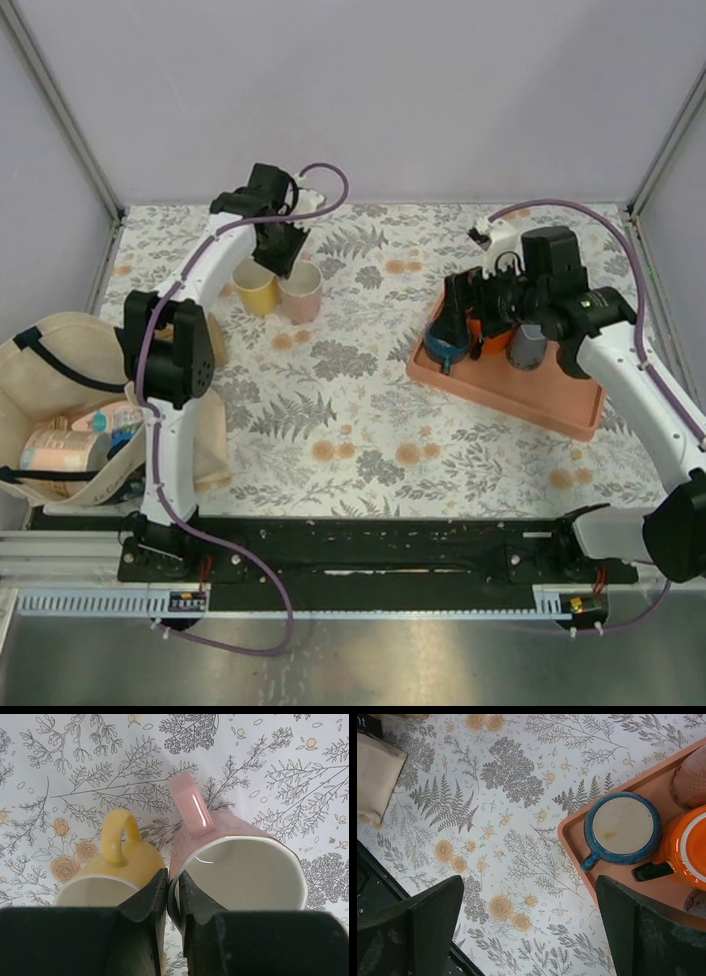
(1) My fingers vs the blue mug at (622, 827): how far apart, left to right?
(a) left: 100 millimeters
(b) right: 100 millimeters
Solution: (b)
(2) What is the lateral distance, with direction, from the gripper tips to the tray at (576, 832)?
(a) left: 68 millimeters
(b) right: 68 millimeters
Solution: (b)
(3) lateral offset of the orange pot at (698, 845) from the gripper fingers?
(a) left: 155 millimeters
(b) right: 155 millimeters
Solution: (b)
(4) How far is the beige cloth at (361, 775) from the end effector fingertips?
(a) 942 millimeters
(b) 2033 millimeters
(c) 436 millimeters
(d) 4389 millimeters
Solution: (c)
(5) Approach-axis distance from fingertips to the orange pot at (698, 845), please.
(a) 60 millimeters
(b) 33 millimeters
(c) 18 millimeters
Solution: (a)
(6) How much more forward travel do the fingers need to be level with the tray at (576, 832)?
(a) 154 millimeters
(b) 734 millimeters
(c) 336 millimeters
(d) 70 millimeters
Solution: (a)
